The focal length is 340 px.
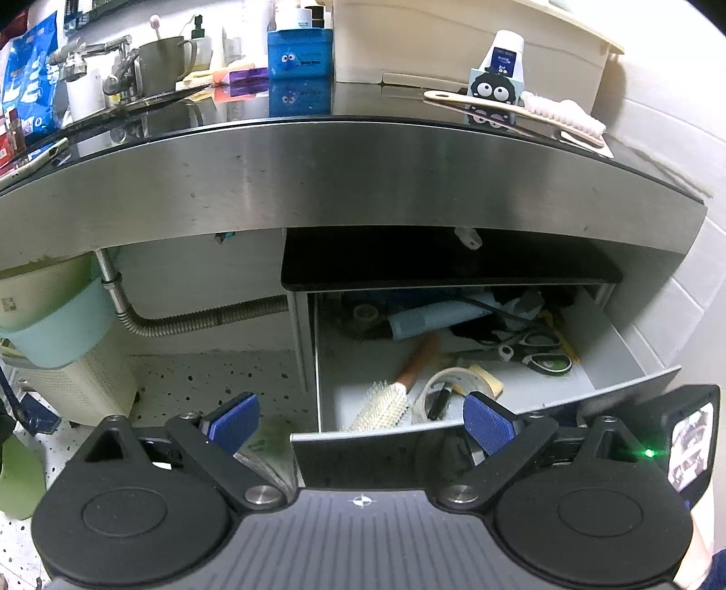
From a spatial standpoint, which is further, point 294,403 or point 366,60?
point 294,403

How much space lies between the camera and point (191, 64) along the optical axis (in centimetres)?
44.1

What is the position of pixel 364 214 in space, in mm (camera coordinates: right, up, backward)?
(0, 65, -213)

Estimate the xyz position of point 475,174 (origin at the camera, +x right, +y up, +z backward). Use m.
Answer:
(0.073, 0.091, -0.199)

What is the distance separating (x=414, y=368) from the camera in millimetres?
424

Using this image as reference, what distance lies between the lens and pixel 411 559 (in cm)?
4.5

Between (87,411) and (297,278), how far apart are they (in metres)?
0.772

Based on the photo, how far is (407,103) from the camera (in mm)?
219

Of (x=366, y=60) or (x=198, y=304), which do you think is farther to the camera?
(x=198, y=304)

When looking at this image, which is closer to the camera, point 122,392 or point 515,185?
point 515,185

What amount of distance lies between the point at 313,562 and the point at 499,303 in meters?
0.475

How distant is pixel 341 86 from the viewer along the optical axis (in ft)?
0.967

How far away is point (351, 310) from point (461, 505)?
430 mm

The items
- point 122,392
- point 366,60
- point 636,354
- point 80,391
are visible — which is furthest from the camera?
point 122,392

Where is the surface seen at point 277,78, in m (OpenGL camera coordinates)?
(-0.120, 0.330, -0.376)

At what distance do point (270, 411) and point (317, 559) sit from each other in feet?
2.954

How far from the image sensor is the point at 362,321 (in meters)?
0.470

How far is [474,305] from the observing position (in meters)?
0.459

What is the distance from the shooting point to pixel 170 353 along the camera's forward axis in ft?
3.260

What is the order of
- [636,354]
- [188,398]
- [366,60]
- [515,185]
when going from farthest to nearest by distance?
[188,398], [636,354], [366,60], [515,185]

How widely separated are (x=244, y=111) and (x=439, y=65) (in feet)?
0.879

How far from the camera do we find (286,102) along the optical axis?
0.208m

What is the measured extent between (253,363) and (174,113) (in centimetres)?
85.9
